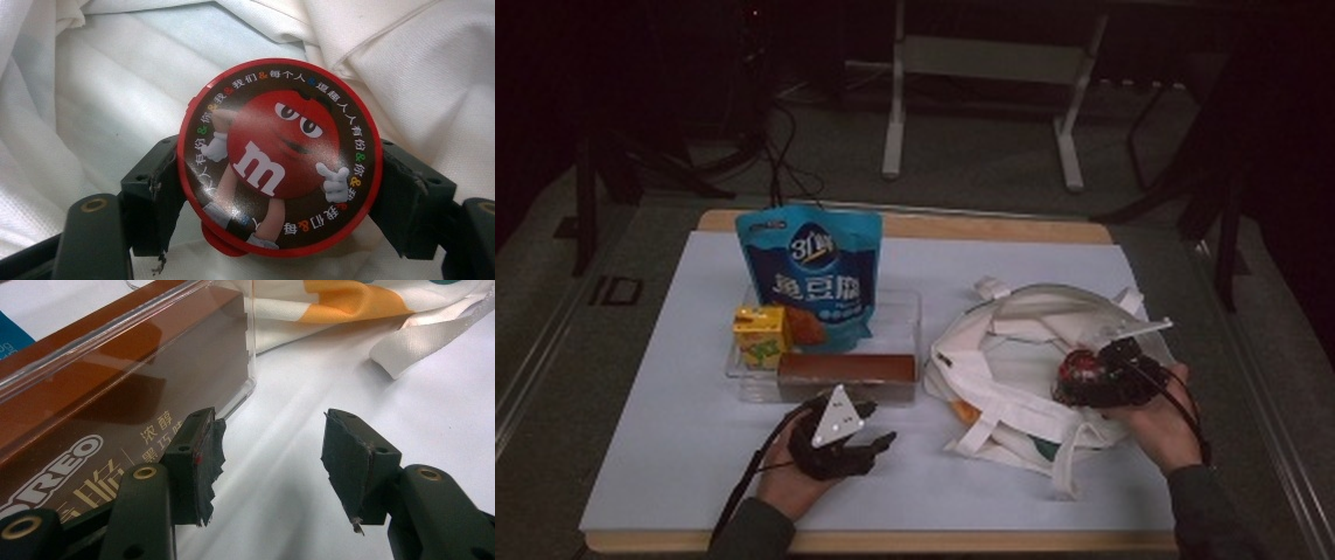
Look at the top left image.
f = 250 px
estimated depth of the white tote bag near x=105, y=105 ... 6.4 inches
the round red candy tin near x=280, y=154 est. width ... 2.6 inches
